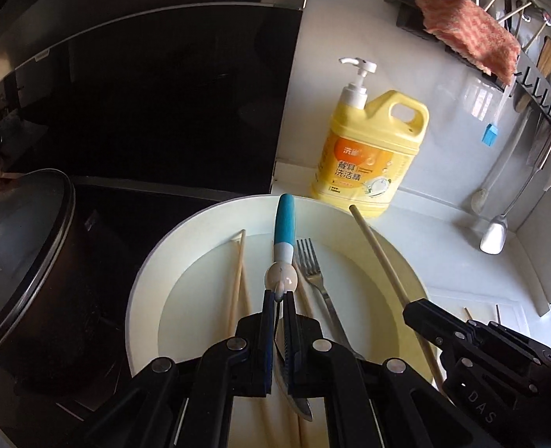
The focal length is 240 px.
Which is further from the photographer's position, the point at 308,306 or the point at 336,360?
the point at 308,306

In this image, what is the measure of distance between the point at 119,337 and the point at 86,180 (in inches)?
14.56

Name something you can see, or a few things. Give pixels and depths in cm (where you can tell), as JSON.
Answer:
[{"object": "spoon", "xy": [281, 278], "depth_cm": 12.9}, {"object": "fork", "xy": [314, 277], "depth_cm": 27.1}, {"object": "wall rack", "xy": [532, 82]}, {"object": "dark shiny stove panel", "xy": [161, 113], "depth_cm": 28.7}, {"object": "dark pot", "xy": [17, 269]}]

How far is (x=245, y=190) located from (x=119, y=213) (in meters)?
0.213

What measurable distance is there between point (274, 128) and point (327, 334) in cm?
25.7

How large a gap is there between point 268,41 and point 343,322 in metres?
0.328

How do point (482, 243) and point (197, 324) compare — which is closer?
point (197, 324)

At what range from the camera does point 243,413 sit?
15.9 cm

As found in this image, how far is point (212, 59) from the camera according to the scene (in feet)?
0.768

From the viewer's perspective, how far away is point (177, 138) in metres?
0.315

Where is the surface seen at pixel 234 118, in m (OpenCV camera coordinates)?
(-0.054, -0.139, 0.293)

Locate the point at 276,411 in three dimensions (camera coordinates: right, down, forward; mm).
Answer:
(0, 165, 164)

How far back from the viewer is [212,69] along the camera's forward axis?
0.802 ft

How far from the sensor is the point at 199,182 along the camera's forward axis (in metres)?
0.370

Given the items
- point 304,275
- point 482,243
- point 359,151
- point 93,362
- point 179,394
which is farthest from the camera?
point 482,243

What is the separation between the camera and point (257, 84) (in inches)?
10.15

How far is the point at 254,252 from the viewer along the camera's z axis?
28.4 cm

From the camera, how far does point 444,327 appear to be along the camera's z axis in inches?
4.28
